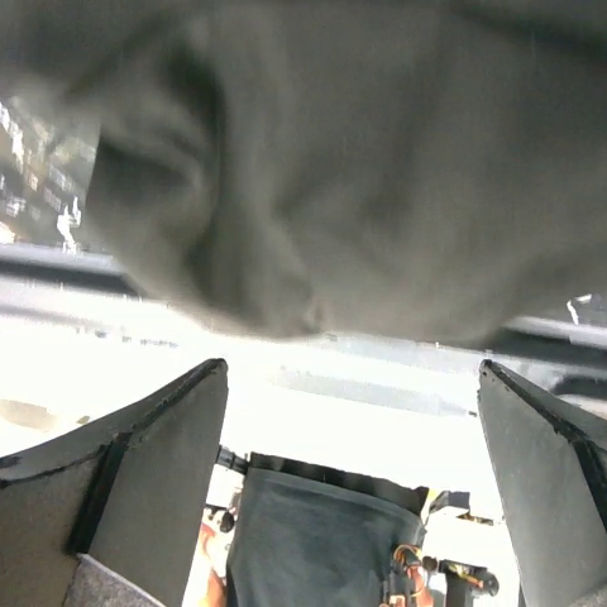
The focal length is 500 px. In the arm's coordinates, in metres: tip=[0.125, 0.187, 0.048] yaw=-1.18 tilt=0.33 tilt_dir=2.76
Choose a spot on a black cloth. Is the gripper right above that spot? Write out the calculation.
Black cloth: pixel (402, 170)
Going straight down, the gripper lands at: (364, 314)
Offset right in the image ≈ 0.006 m
Offset up in the image ≈ 0.054 m
Image right, in the arm's axes = (cos(yaw), sin(yaw)) = (cos(-1.18), sin(-1.18)) = (0.381, -0.925)
Image up, in the arm's axes = (-sin(yaw), cos(yaw)) = (0.925, 0.381)
Move = offset right × image right + offset up × image up = 0.006 × (0.381, -0.925) + 0.054 × (0.925, 0.381) = (0.052, 0.015) m
Target = tip + move = (0.125, 0.187) + (0.052, 0.015) = (0.177, 0.202) m
Length of the move = √(0.052² + 0.015²) = 0.054 m
Lined up (within 0.02 m)? 0.054 ≥ 0.02, so no
